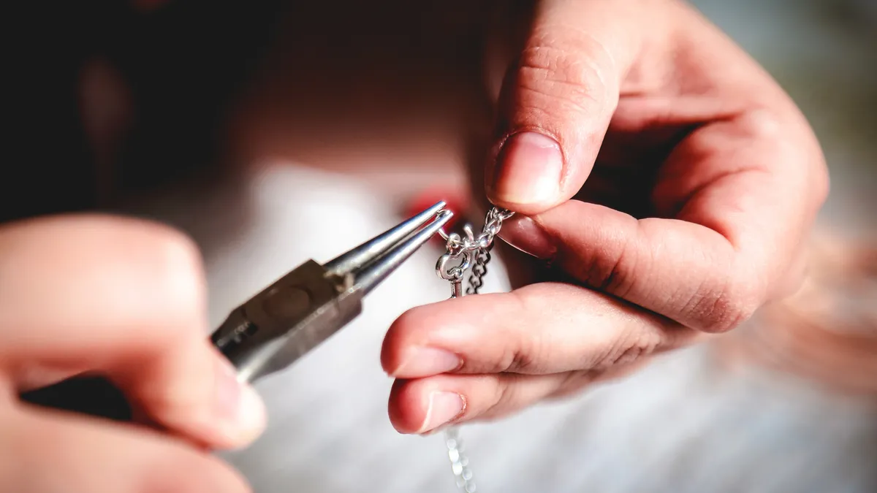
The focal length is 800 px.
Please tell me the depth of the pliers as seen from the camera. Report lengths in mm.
165mm
